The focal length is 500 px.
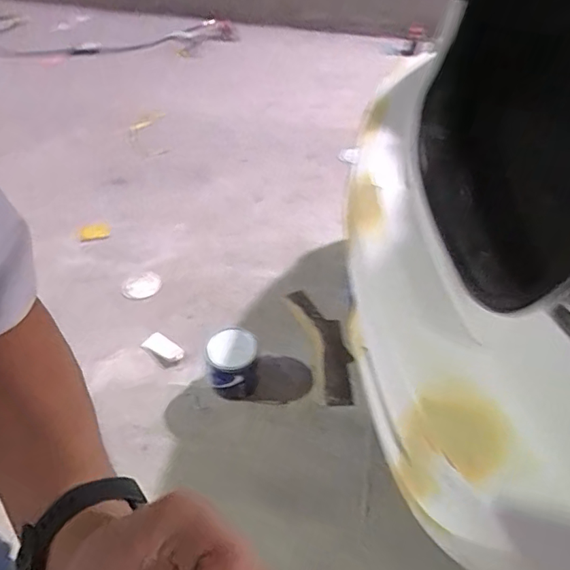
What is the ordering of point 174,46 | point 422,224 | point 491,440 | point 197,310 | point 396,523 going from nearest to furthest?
point 491,440, point 422,224, point 396,523, point 197,310, point 174,46

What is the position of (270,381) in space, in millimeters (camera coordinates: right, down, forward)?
(-43, 283, 1468)

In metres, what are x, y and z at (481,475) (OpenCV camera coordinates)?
(0.266, 0.258, 0.678)

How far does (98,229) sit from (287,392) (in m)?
0.869

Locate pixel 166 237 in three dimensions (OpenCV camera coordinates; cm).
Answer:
(-42.3, -16.8, 178.0)

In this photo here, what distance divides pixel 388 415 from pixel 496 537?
0.236 meters

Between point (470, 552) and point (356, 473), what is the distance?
1.789ft

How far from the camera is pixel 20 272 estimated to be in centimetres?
33.0

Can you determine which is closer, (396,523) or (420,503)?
(420,503)

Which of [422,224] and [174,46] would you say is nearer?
[422,224]

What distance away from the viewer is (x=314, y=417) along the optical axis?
140.7 cm

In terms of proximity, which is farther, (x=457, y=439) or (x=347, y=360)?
(x=347, y=360)

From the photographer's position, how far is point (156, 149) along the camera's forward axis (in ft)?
6.521

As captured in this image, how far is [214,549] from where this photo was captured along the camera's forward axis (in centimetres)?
18.0

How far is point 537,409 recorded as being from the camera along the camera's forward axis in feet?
2.091

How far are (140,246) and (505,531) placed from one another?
4.593 ft

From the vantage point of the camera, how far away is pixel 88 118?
2038mm

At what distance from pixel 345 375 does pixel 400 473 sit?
63.8 centimetres

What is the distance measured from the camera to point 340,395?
4.754 feet

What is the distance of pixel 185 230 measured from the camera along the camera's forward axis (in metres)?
1.819

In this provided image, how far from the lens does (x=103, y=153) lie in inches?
75.84

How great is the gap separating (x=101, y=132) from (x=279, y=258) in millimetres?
920

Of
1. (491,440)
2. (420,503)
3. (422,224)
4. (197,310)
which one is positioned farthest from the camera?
(197,310)
